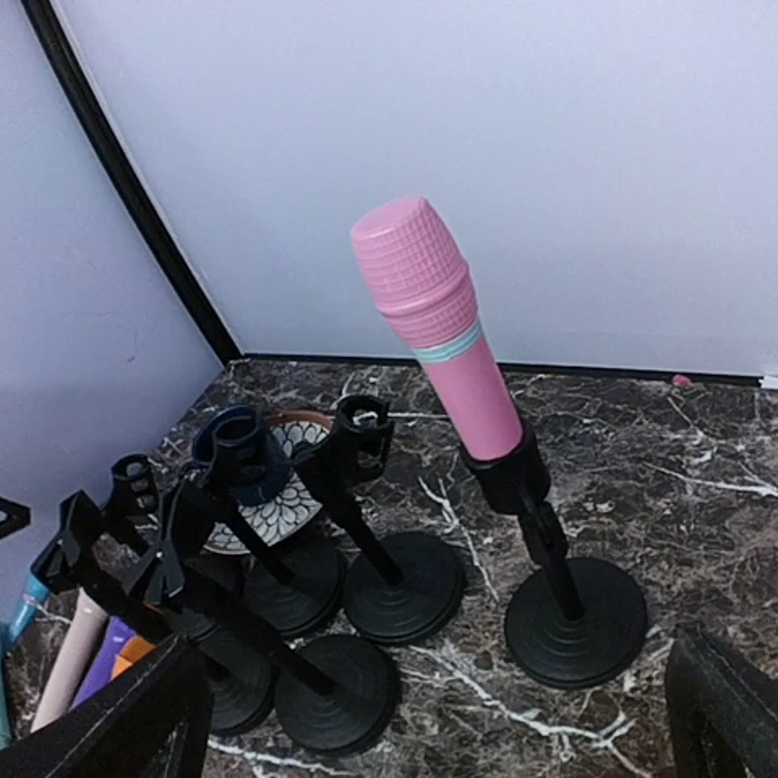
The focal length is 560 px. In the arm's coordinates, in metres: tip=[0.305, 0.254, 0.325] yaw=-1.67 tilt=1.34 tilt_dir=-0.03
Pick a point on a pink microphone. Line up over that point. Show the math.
Pink microphone: at (414, 266)
Spot straight below the gripper: below the image
Gap right in the image ≈ -0.010 m
Gap up in the image ≈ 0.164 m
Image right, in the arm's axes = (cos(yaw), sin(yaw)) = (cos(-1.67), sin(-1.67)) = (-0.099, -0.995)
Image up, in the arm's axes = (-sin(yaw), cos(yaw)) = (0.995, -0.099)
Move = gap right · image right + gap up · image up = -0.010 · (-0.099, -0.995) + 0.164 · (0.995, -0.099) = (0.164, -0.006) m
Goal = tip + move = (0.305, 0.254) + (0.164, -0.006) = (0.469, 0.248) m
Length of the move = √(0.164² + (-0.006)²) = 0.164 m
Lined up before the move (within 0.02 m)? 0.164 ≥ 0.02, so no
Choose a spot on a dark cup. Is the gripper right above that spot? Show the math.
Dark cup: at (242, 454)
Spot straight below the gripper: below the image
Gap right in the image ≈ -0.199 m
Gap up in the image ≈ 0.241 m
Image right, in the arm's axes = (cos(yaw), sin(yaw)) = (cos(-1.67), sin(-1.67)) = (-0.099, -0.995)
Image up, in the arm's axes = (-sin(yaw), cos(yaw)) = (0.995, -0.099)
Move = gap right · image right + gap up · image up = -0.199 · (-0.099, -0.995) + 0.241 · (0.995, -0.099) = (0.259, 0.174) m
Goal = tip + move = (0.305, 0.254) + (0.259, 0.174) = (0.564, 0.428) m
Length of the move = √(0.259² + 0.174²) = 0.312 m
Lined up (within 0.02 m)? 0.312 ≥ 0.02, so no
